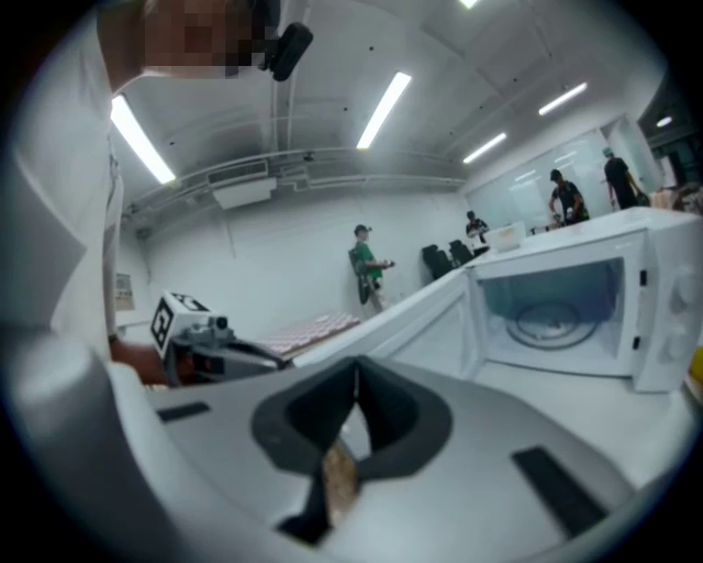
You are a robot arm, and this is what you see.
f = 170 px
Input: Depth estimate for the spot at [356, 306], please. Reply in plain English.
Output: 9.9 ft from the camera.
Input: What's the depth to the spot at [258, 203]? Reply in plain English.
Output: 8.9 ft, roughly.
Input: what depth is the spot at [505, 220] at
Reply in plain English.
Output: Close to 11.7 ft.
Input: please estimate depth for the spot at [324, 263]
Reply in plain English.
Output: About 9.7 ft from the camera.
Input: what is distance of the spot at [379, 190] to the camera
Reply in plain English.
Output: Depth: 11.8 ft.
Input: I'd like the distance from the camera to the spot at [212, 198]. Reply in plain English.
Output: About 7.5 ft.
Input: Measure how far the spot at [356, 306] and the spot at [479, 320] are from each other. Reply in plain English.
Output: It comes to 9.0 ft.
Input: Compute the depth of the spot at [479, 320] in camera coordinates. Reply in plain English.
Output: 1.0 ft from the camera.
